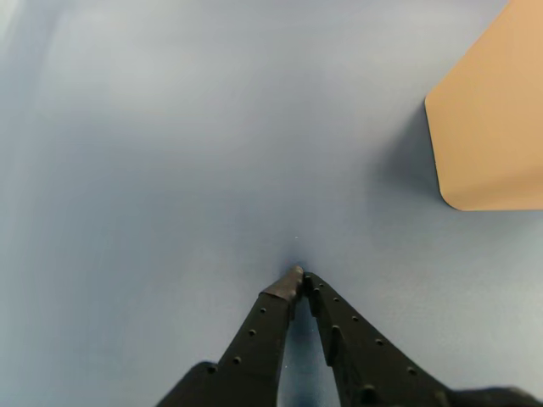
**Question:** Is the spot at <421, 122> more distant from the camera than 2.6 inches? Reply YES or NO.
**Answer:** YES

**Question:** From the camera's point of view, is the spot at <377, 124> more than 11 inches away? Reply YES or NO.
**Answer:** NO

**Question:** please estimate depth for the spot at <134, 211>
Give it in inches. Tell me briefly.
**Answer:** I'd estimate 5.5 inches.

**Question:** camera to the spot at <408, 251> distance pls
Give it in inches. Tell me briefly.
**Answer:** 4.6 inches or so.

